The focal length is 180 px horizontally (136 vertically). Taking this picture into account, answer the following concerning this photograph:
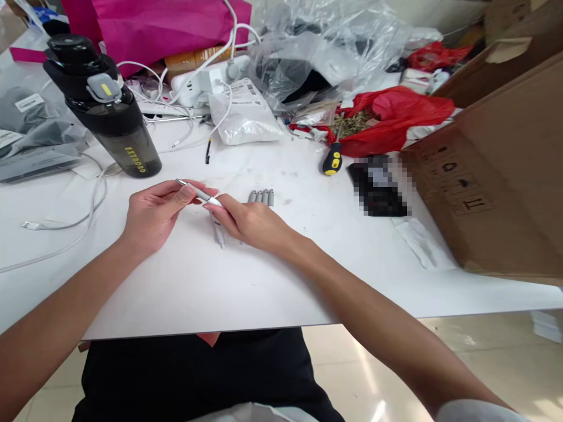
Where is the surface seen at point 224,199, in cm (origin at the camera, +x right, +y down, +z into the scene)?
(-7.7, -2.2, 24.0)

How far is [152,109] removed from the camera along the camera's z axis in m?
0.376

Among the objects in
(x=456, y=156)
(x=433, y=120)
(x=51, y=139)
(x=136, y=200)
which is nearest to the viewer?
(x=136, y=200)

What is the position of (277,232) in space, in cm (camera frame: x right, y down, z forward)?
(-0.8, 3.9, 25.9)

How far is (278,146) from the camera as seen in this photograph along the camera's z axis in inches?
18.15

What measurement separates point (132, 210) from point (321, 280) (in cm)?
28.2

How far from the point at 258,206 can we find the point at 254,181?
0.159m

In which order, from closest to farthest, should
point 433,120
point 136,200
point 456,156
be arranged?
point 136,200 < point 433,120 < point 456,156

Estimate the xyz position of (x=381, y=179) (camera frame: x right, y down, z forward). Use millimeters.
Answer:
(187, -86, 464)

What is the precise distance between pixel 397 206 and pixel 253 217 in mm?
363

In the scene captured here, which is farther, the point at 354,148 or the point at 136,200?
the point at 354,148

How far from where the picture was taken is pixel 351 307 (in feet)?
0.911

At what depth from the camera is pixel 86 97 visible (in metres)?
0.150

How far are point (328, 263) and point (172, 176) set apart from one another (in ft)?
1.107

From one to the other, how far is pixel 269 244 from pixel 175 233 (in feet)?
0.518

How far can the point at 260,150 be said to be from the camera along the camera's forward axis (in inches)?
17.22

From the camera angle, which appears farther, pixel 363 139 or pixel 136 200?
pixel 363 139

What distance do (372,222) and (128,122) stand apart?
1.564 ft

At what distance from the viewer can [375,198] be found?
454 mm

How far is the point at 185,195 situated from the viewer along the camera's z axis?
20.6 centimetres

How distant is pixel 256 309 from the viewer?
270 millimetres

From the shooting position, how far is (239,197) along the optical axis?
35.6cm

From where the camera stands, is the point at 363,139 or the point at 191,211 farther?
the point at 363,139
